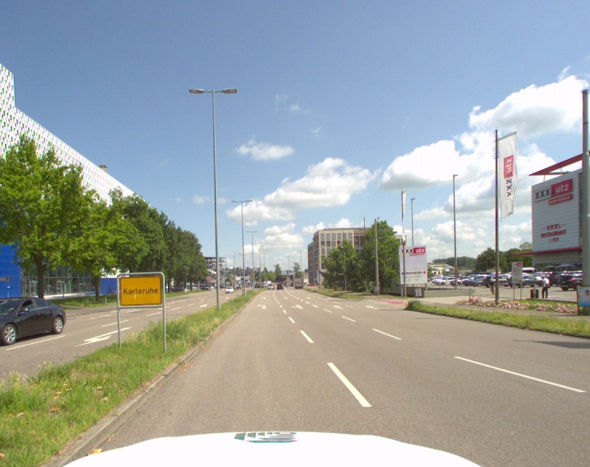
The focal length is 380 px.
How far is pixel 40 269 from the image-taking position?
30.5 m

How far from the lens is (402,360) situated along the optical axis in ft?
24.9

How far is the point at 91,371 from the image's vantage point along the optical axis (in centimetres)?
500

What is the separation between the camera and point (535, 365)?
7331 millimetres

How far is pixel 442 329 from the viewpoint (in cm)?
1390

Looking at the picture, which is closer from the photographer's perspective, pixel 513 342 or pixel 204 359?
pixel 204 359

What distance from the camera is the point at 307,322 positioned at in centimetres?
1613

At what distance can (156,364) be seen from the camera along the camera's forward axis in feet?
19.3

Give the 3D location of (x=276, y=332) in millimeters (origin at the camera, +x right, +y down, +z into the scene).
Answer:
(-642, 3296, 12549)

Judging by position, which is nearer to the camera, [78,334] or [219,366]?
[219,366]

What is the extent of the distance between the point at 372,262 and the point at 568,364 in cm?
4559

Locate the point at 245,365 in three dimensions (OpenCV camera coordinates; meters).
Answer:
(-0.94, 2.43, 6.78)

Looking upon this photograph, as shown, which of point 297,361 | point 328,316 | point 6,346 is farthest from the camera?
point 328,316

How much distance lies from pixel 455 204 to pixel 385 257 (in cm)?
1024

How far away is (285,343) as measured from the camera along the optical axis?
989cm

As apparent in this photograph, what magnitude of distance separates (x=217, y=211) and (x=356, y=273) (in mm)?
46990

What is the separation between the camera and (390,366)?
694cm

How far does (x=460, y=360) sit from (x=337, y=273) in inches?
2799

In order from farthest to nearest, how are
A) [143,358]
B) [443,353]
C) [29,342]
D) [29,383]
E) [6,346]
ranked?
[29,342] > [6,346] > [443,353] > [143,358] > [29,383]

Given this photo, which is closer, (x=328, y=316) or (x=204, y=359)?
(x=204, y=359)

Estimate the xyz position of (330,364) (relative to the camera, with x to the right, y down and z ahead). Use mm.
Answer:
(645, 2447, 6994)

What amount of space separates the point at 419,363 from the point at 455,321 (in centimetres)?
1060

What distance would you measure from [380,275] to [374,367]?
4612 centimetres
